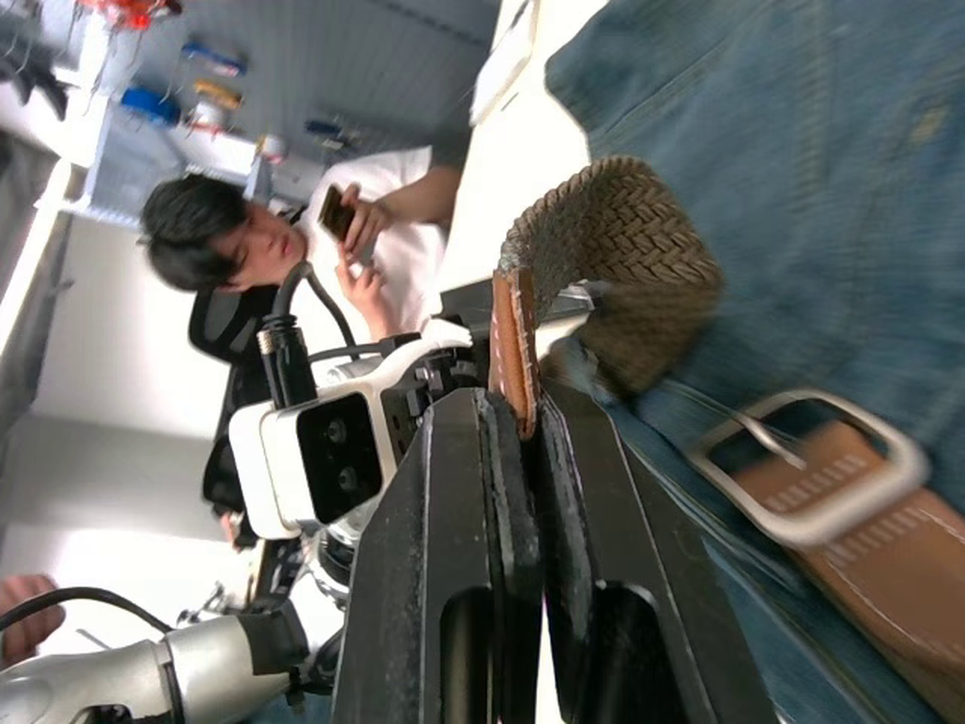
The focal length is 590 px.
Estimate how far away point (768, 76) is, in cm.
24.9
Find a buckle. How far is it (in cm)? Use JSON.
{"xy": [846, 509], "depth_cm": 15.2}
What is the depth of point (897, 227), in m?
0.173
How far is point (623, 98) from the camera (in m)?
0.365
